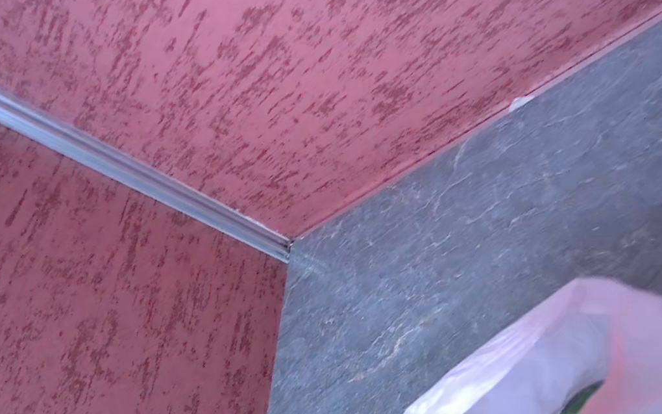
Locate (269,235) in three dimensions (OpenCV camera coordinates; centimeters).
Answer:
(-12.9, 6.3, 96.4)

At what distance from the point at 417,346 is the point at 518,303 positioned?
0.149 meters

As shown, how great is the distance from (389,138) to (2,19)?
1.741 feet

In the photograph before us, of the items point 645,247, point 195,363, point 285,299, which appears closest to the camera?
point 645,247

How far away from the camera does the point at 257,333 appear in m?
0.884

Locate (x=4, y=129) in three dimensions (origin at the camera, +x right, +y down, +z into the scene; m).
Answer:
(-0.495, -0.105, 0.735)

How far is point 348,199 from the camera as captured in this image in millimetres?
842

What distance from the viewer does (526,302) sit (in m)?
0.461

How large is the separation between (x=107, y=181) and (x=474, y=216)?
0.625 m

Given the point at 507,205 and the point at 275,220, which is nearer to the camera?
the point at 507,205

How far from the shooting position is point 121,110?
0.731m

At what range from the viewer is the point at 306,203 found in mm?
878

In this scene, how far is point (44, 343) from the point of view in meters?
0.650

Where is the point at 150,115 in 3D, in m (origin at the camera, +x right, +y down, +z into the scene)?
(-0.279, -0.129, 0.735)

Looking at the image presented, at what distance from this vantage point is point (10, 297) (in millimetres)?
647

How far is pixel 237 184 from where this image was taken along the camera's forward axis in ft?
2.806

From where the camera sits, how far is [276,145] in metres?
0.757

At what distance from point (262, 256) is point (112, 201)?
11.88 inches

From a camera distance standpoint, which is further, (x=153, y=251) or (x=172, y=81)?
(x=153, y=251)

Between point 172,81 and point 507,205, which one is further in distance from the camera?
point 172,81

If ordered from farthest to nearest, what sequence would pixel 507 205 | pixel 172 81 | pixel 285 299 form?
1. pixel 285 299
2. pixel 172 81
3. pixel 507 205

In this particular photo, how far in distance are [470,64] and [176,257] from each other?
0.594 metres

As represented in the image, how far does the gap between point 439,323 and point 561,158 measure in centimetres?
24.2
